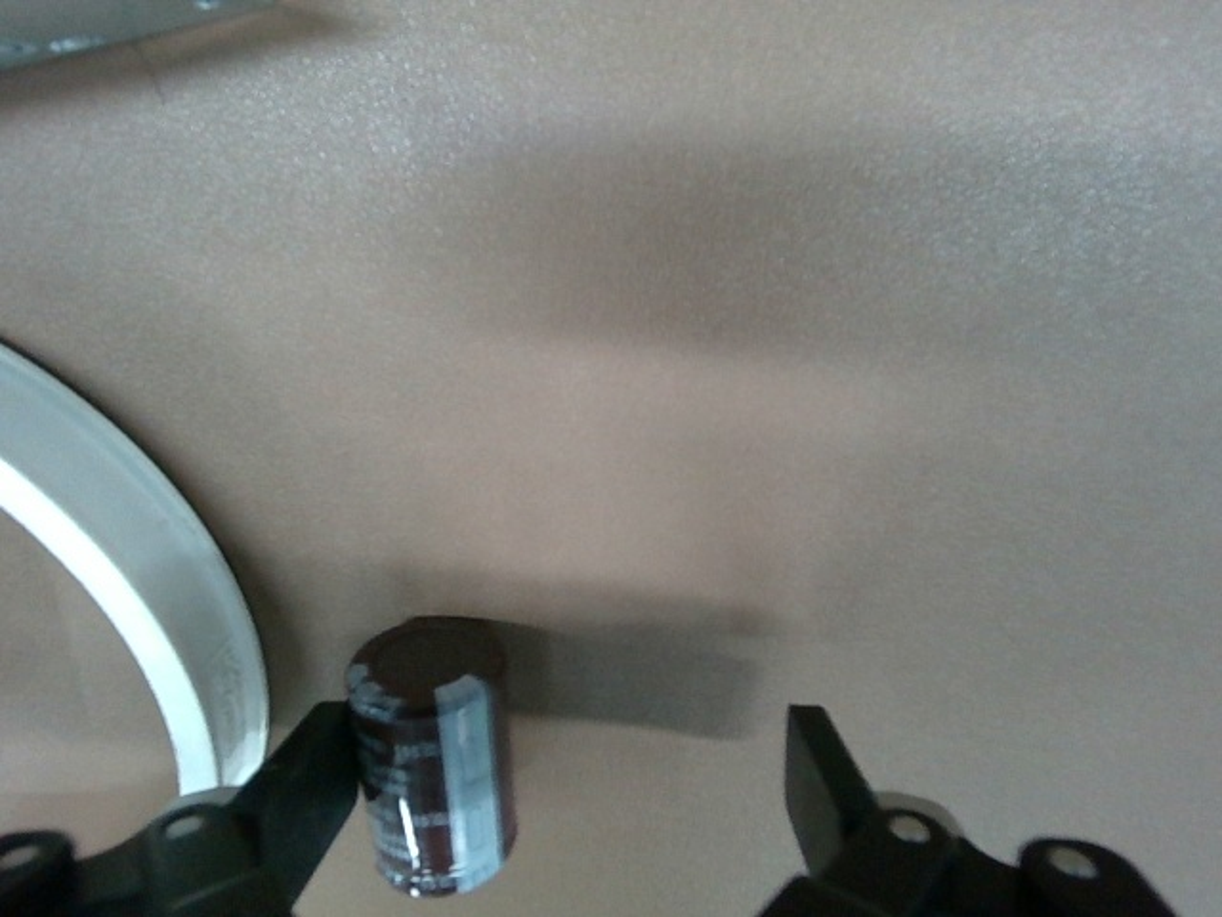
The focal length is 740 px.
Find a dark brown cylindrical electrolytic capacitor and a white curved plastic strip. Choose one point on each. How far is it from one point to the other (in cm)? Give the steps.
Dark brown cylindrical electrolytic capacitor: at (426, 682), depth ≈ 13.5 cm
White curved plastic strip: at (79, 482), depth ≈ 12.6 cm
Offset across the image ≈ 6.8 cm
Depth offset = 13.5 - 12.6 = 0.9 cm
Straight-line distance = sqrt(offset across the image^2 + depth offset^2) = sqrt(6.8^2 + 0.9^2) = 6.9 cm
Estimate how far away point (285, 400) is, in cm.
13.7
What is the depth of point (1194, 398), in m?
0.133
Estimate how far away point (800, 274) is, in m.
0.126
